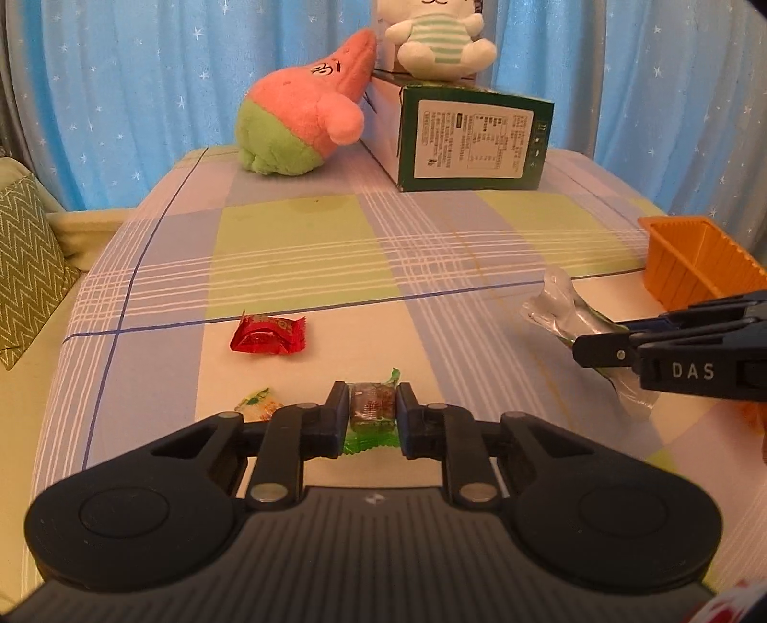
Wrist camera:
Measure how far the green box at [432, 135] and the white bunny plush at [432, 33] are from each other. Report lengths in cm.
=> Somewhere around 12.5 centimetres.
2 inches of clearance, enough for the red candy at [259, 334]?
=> yep
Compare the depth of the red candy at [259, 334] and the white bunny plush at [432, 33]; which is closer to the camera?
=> The red candy is in front.
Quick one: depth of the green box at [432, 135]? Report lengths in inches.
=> Roughly 14.2 inches.
